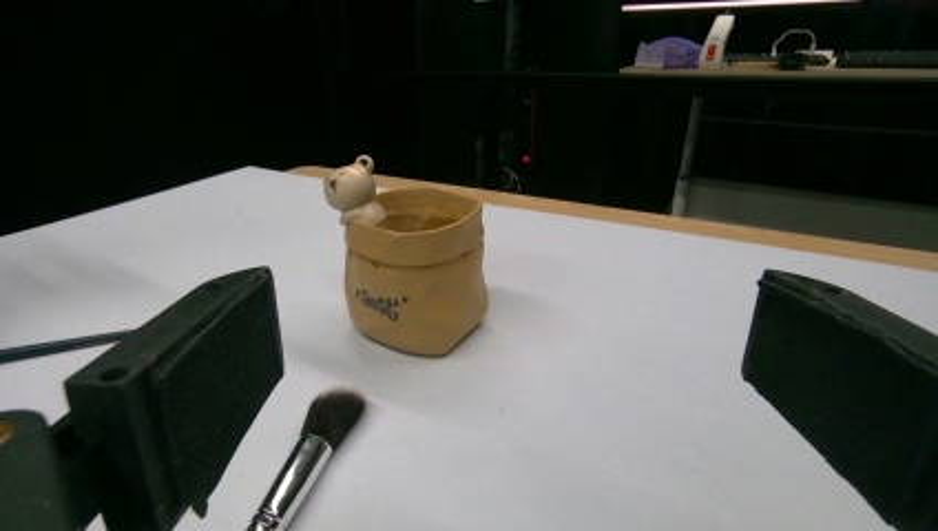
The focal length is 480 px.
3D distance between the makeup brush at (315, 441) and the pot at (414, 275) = 0.09 meters
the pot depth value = 0.25 meters
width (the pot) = 0.08 meters
